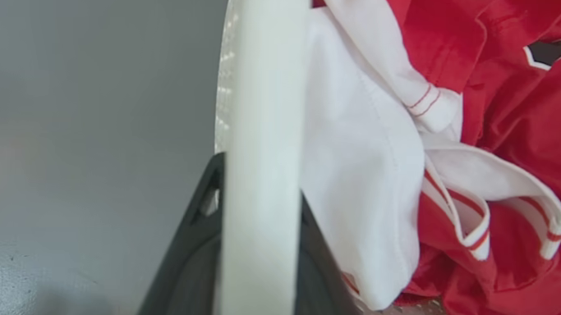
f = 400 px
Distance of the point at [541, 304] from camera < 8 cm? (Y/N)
N
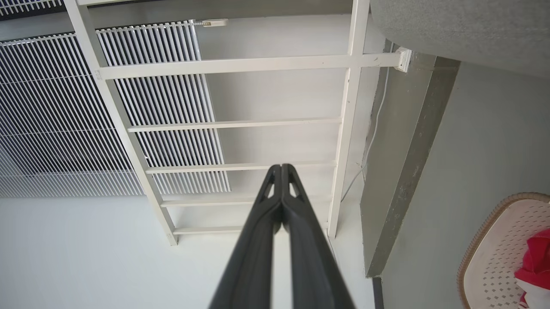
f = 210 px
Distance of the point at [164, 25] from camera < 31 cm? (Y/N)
N
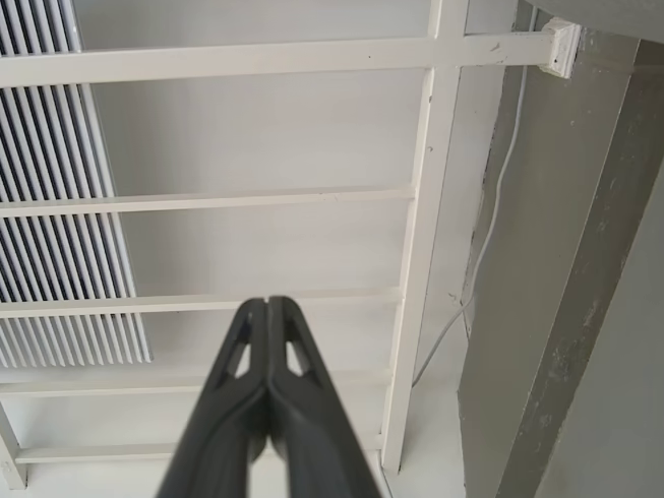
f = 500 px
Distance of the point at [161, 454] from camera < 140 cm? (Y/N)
Y
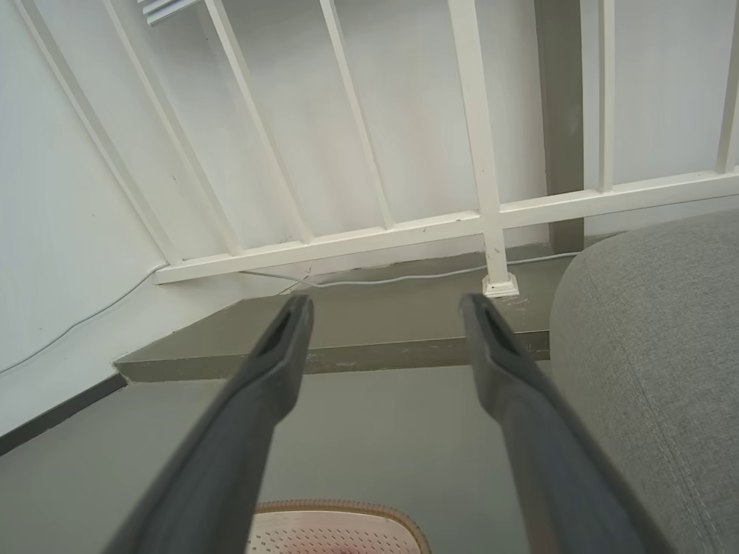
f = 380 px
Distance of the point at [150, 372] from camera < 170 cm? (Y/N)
Y
